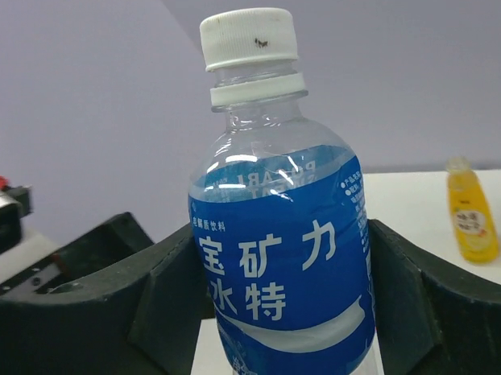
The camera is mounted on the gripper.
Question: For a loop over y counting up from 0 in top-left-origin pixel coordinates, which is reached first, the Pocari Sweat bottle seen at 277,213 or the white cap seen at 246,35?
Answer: the white cap

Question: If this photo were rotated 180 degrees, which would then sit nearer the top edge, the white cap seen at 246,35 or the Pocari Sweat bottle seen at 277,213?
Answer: the Pocari Sweat bottle

